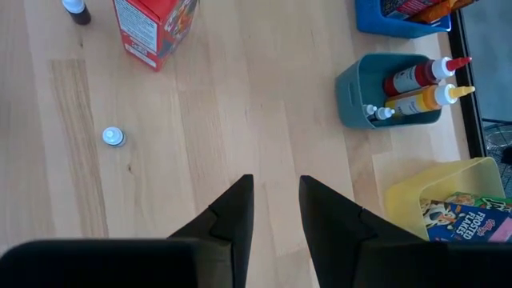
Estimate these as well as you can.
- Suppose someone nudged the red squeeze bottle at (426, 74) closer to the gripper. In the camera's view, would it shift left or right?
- left
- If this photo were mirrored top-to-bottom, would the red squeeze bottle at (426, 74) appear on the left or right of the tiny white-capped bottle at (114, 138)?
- right
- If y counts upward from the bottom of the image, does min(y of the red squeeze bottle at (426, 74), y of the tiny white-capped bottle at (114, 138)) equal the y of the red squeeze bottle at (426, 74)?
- no
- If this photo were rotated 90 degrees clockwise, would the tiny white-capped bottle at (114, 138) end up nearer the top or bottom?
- top
